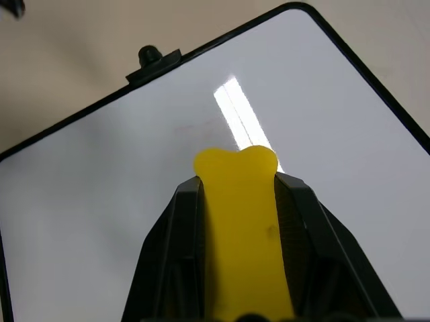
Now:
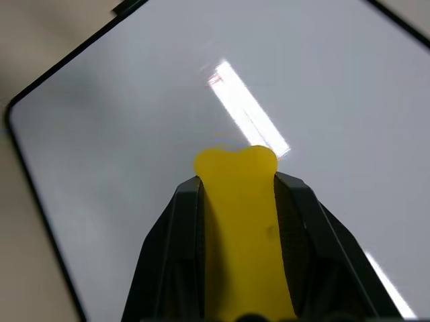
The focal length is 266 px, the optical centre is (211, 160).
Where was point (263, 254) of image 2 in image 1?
moved
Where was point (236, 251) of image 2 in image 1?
moved
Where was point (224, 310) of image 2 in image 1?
moved
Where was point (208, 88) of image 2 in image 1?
hidden
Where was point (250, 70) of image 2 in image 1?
hidden
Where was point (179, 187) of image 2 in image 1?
on the gripper
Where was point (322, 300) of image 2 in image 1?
on the gripper
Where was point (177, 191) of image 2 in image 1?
on the gripper
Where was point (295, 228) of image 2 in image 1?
on the gripper
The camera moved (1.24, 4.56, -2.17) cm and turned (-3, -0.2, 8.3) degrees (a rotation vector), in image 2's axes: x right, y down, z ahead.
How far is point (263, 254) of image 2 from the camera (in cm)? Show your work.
Match in image 1: it moved, so can't triangulate
Estimated depth ~ 8.7 cm
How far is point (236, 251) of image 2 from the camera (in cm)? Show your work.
Match in image 1: it moved, so can't triangulate
Estimated depth ~ 8.8 cm
